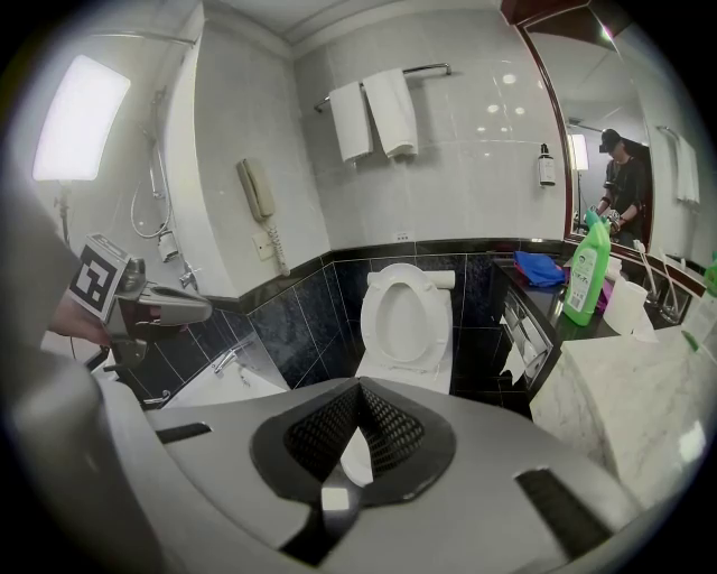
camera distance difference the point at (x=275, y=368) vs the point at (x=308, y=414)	54.3 cm
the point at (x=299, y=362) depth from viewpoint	71.2 cm
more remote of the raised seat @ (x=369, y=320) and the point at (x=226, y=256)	the raised seat @ (x=369, y=320)
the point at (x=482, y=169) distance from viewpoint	50.9 cm
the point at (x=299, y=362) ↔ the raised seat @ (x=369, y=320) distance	37.6 cm
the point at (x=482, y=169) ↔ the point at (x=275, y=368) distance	115.9 cm
